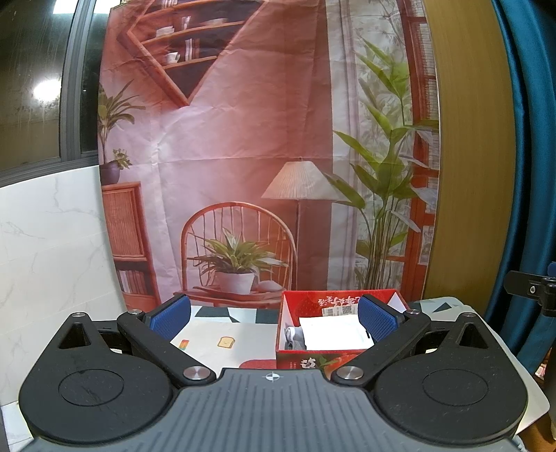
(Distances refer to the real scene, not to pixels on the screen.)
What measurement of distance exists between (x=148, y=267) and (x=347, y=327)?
0.775 meters

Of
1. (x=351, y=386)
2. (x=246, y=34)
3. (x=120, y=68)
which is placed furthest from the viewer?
(x=120, y=68)

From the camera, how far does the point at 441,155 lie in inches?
29.07

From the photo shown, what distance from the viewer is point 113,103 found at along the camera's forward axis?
0.764m

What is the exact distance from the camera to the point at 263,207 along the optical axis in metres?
0.846

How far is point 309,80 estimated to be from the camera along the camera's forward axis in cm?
71.1

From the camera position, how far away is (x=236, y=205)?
849 mm

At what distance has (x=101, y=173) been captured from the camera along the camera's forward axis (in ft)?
2.762

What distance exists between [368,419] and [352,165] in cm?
81.9

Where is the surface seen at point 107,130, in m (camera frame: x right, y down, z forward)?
(-0.638, -0.403, 0.794)

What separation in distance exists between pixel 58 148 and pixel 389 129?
4.770 feet

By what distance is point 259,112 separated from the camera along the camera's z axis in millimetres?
755

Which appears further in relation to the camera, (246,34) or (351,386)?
(246,34)

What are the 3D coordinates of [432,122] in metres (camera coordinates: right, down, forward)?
(0.543, -0.384, 0.709)

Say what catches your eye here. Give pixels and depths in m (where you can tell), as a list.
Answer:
- white folded cloth [333,334]: 0.504 m
- white marble panel [51,250]: 0.837 m
- red cardboard box [378,296]
- patterned mat [226,339]: 0.659 m
- printed room backdrop [243,156]: 0.801 m

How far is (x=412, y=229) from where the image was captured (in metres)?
0.826

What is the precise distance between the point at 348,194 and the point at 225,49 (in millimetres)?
640

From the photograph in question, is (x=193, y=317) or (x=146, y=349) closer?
(x=146, y=349)
